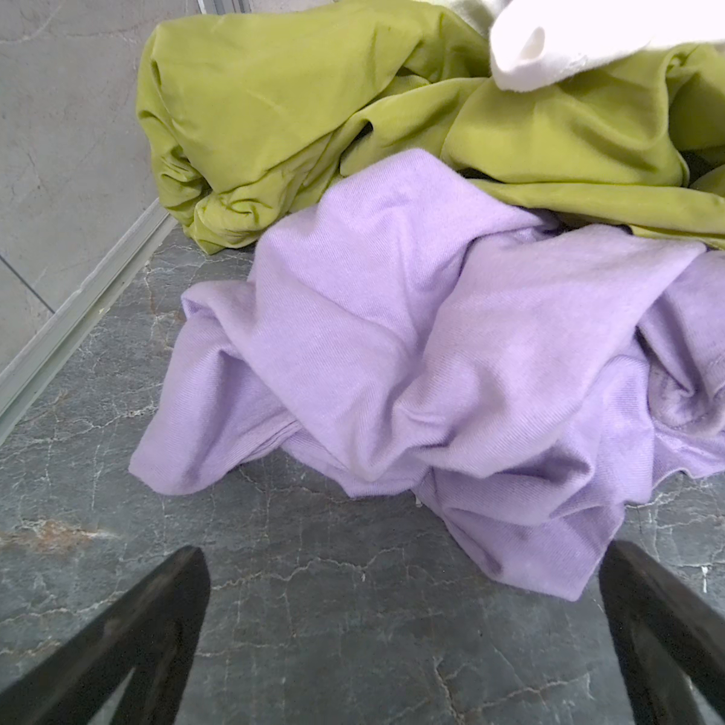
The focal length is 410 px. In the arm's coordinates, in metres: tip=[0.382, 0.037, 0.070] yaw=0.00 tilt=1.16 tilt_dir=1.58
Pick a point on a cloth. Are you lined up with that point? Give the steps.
Cloth: pixel (454, 351)
Spot straight below the gripper: (402, 622)
Gap right in the picture: about 0.016 m
Gap up in the picture: about 0.057 m
Picture right, in the arm's axes = (cos(yaw), sin(yaw)) = (cos(0.00), sin(0.00)) = (1.000, 0.000)
Picture up, in the arm's axes = (-sin(yaw), cos(yaw)) = (0.000, 1.000)
Move = gap right * picture right + gap up * picture up = 0.016 * (1.000, 0.000) + 0.057 * (0.000, 1.000) = (0.016, 0.057) m
New position = tip + move = (0.382, 0.037) + (0.016, 0.057) = (0.398, 0.094) m
Distance to move = sqrt(0.016^2 + 0.057^2) = 0.059 m
Lined up (within 0.02 m)? 0.059 >= 0.02, so no
